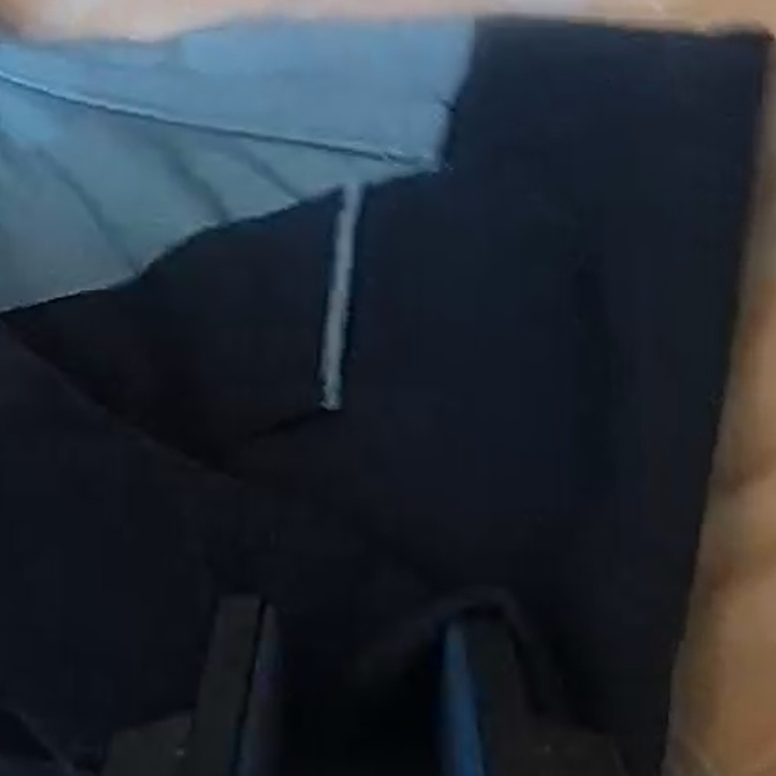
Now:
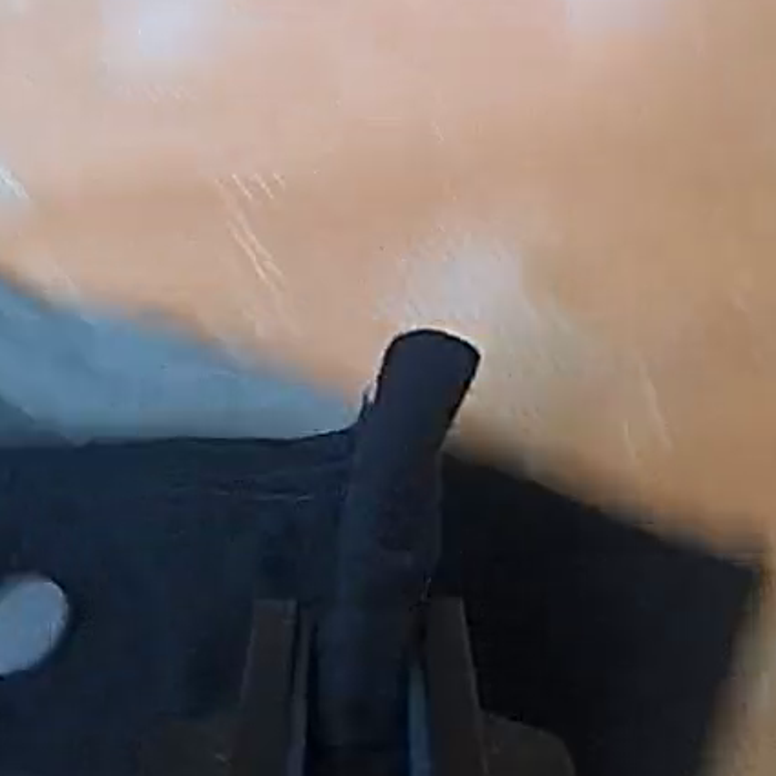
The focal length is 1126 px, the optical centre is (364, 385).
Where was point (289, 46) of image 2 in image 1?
out of view
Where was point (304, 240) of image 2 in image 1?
out of view
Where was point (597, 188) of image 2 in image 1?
out of view
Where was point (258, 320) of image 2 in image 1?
out of view
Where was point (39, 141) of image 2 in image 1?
out of view
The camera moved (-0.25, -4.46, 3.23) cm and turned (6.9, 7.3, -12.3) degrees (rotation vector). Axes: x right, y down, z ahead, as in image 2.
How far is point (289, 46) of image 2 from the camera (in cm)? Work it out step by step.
In image 1: out of view, so can't triangulate
Depth by eye ≈ 22.2 cm
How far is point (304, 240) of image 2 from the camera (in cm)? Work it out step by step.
In image 1: out of view, so can't triangulate
Depth by eye ≈ 18.6 cm
